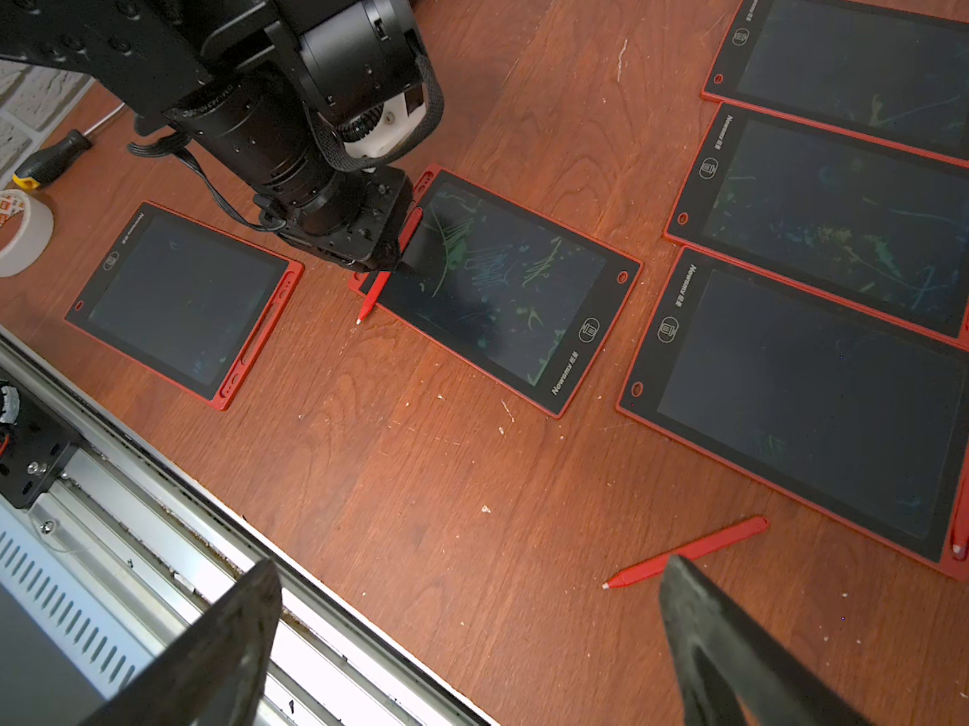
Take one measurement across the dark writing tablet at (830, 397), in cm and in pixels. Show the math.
Physical span ≈ 14.0 cm
Endpoints: (789, 493), (866, 315)
Span in pixels = √((866 − 789)² + (493 − 315)²) = 194 px
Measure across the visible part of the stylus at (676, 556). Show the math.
Physical span ≈ 11.8 cm
Endpoints: (603, 587), (767, 520)
Span in pixels = √((767 − 603)² + (587 − 520)²) = 177 px
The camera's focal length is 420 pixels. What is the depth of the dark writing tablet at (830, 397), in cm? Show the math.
Depth = focal length × physical span / span in pixels = 420 × 14.0 / 194 = 30.3 cm
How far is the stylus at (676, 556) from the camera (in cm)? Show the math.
Depth = focal length × physical span / span in pixels = 420 × 11.8 / 177 = 28.0 cm
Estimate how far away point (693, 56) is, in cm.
40.0
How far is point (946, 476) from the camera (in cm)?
27.8
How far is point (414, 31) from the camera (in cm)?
19.3
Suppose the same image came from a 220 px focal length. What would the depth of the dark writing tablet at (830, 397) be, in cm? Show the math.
Depth = focal length × physical span / span in pixels = 220 × 14.0 / 194 = 15.9 cm
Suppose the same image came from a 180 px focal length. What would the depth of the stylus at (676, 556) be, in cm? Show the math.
Depth = focal length × physical span / span in pixels = 180 × 11.8 / 177 = 12.0 cm
